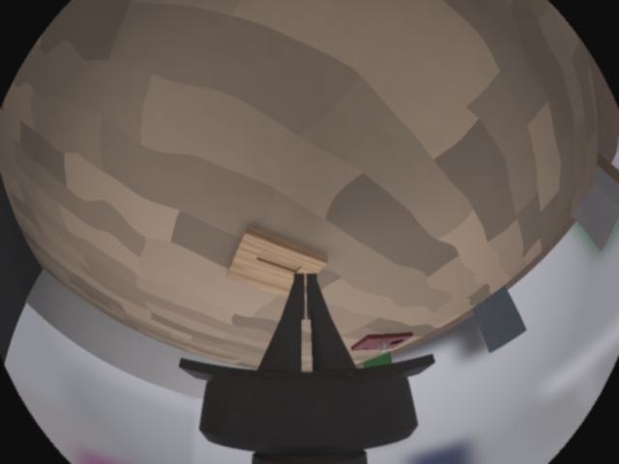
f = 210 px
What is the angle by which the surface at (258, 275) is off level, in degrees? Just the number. 0
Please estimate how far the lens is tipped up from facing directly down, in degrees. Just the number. 41
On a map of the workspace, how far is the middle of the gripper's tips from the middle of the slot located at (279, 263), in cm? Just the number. 2.6
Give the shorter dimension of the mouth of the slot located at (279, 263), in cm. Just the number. 1.1
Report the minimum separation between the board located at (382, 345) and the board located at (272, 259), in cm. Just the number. 19.4
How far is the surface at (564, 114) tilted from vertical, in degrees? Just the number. 90
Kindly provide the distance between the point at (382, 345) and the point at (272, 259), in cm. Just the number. 29.0
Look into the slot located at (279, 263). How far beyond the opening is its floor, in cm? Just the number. 0.3
